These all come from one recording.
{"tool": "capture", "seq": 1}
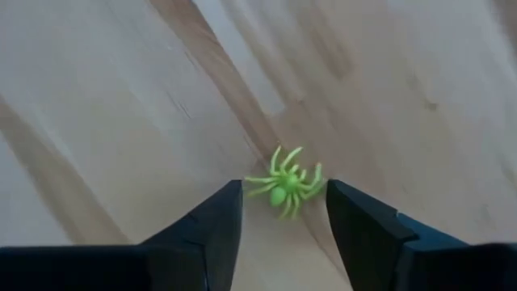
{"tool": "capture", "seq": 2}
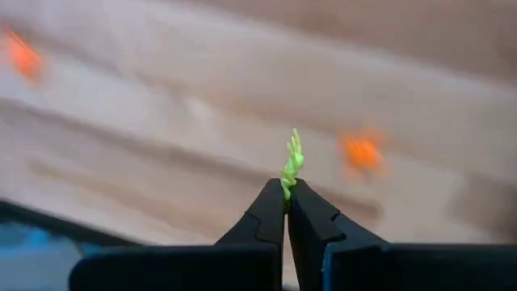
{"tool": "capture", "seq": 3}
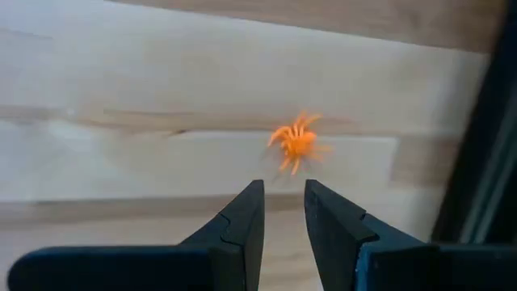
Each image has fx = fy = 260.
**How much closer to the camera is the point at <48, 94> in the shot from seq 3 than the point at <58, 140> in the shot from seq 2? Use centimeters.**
8.8 cm

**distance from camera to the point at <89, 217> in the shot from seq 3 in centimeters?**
13.2 cm

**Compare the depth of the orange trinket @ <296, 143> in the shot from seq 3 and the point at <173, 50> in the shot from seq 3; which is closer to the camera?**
the point at <173, 50> in the shot from seq 3

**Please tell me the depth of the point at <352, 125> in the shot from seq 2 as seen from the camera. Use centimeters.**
16.2 cm

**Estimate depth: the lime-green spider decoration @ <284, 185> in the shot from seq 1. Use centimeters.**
11.3 cm

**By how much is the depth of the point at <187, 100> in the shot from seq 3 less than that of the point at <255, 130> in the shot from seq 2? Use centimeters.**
4.7 cm

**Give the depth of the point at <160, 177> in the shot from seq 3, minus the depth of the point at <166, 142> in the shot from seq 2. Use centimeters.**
-5.0 cm

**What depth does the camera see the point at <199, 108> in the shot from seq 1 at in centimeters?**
11.1 cm

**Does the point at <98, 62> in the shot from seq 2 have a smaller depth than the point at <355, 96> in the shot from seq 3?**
no

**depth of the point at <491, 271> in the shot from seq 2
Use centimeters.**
3.5 cm

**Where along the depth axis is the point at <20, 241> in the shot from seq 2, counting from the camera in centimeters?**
25.0 cm

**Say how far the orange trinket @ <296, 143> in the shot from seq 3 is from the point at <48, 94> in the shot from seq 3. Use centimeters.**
11.8 cm

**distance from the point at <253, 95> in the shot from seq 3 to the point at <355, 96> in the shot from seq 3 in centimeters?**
5.9 cm

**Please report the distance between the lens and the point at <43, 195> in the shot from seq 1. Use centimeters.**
13.1 cm

